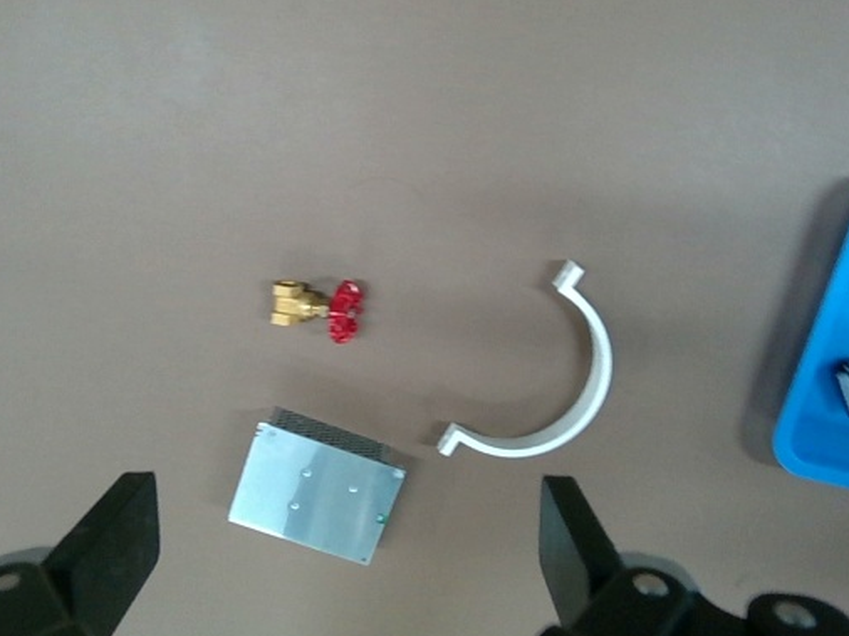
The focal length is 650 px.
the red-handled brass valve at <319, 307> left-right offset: Left by 5 cm
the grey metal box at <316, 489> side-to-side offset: Left by 5 cm
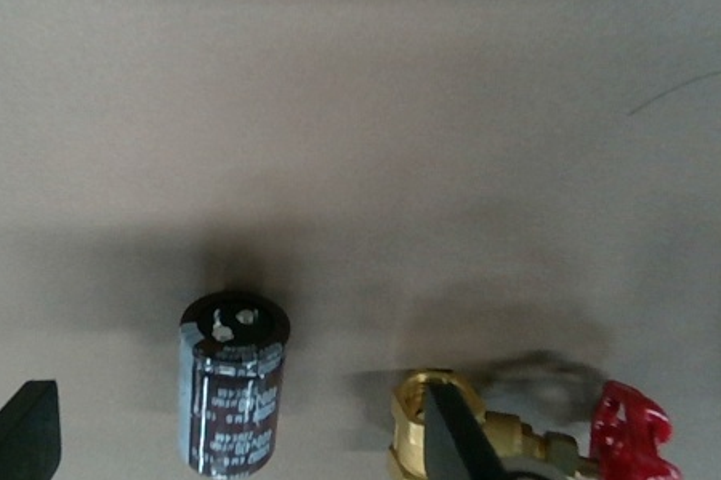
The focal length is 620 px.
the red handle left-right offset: Right by 10 cm
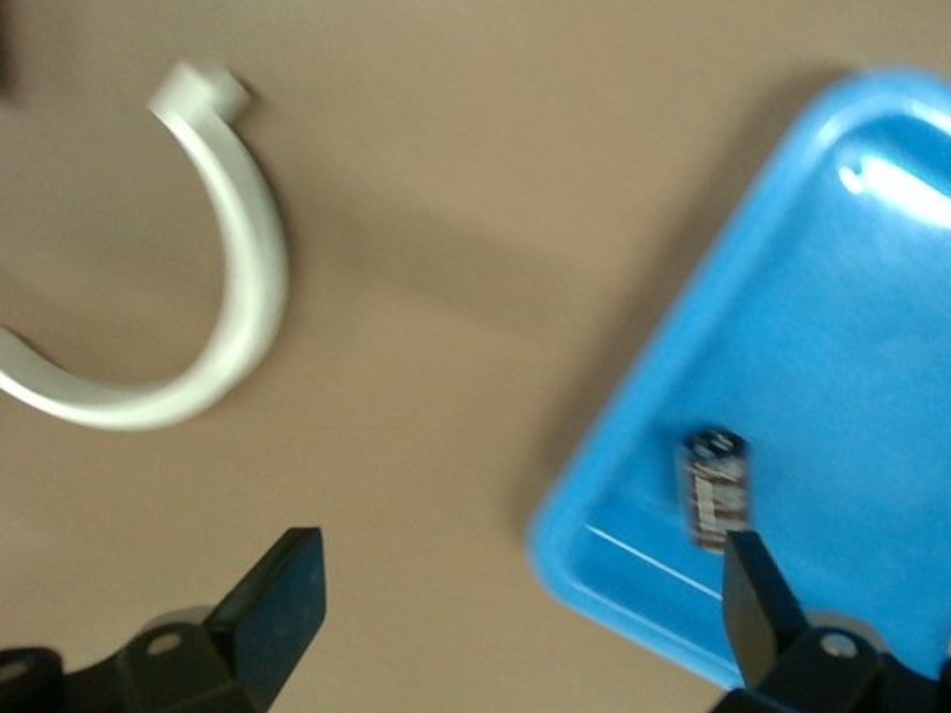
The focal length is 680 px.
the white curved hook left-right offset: Left by 12 cm
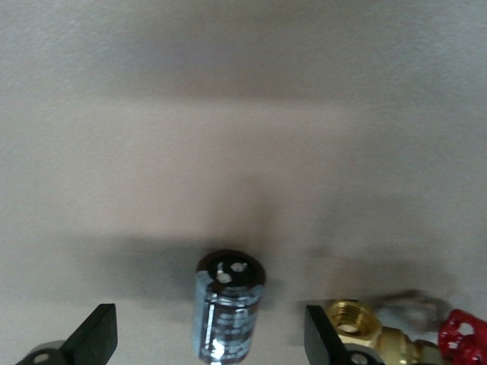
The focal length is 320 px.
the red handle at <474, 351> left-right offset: Right by 11 cm
